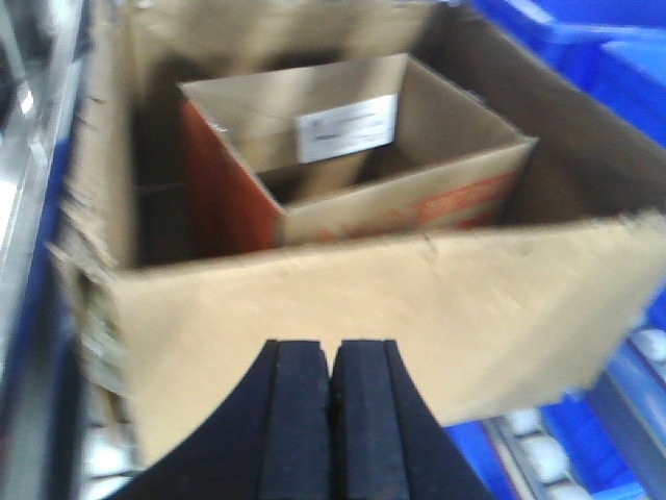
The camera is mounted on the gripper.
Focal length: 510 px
Q1. Determine the distance from the smaller open box near column 416, row 199 to the surface at column 556, row 170.
A) 8.2 cm
B) 13.1 cm
A1. B

Q2. How far apart are the wide open cardboard box near column 364, row 314 and the surface at column 551, row 342 in real space, point to point?
A) 20.2 cm
B) 13.7 cm
A2. B

Q3. The wide open cardboard box near column 364, row 314 or the smaller open box near column 416, row 199, which one's closer?
A) the smaller open box
B) the wide open cardboard box
A3. B

Q4. How far off is the surface at column 389, row 195 from whoever took this picture?
A) 47.3 cm
B) 70.3 cm
C) 31.8 cm
D) 104.6 cm
A4. C

Q5. Measure the surface at column 221, row 461 to the surface at column 389, row 195, straight line.
A) 25.9 cm
B) 40.7 cm
A5. A

